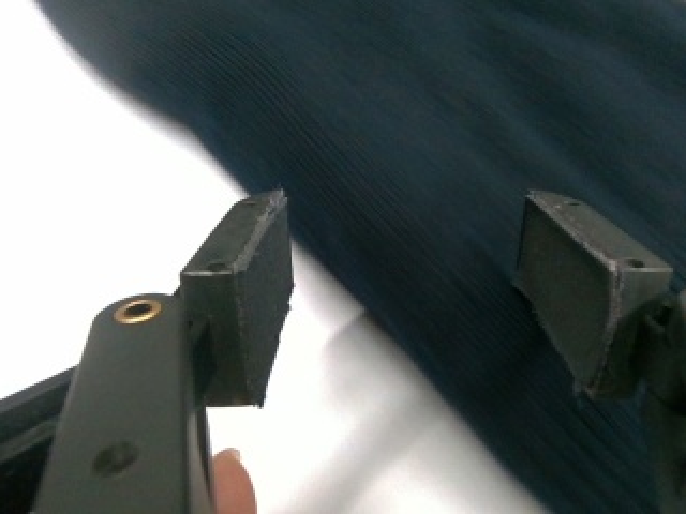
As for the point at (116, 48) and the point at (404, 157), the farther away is the point at (116, 48).
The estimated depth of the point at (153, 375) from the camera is 6 cm.
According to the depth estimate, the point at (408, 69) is 19 cm from the camera.
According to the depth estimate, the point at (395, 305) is 14 cm from the camera.
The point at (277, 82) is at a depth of 18 cm.
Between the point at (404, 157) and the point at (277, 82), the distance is 6 cm.
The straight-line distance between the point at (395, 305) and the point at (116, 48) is 17 cm.
